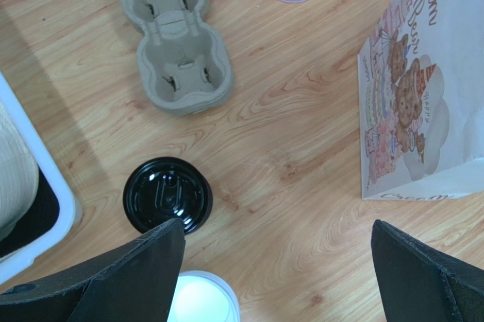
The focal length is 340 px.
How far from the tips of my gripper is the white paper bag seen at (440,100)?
Looks like 0.18 m.

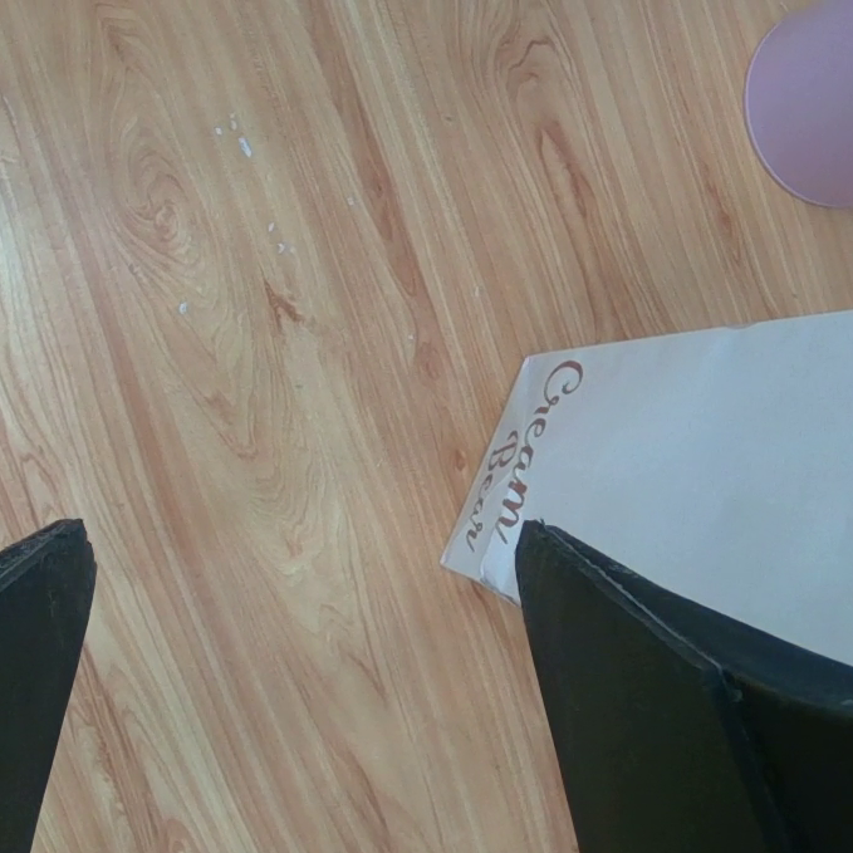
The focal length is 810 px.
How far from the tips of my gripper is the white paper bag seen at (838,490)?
Looks like 0.13 m.

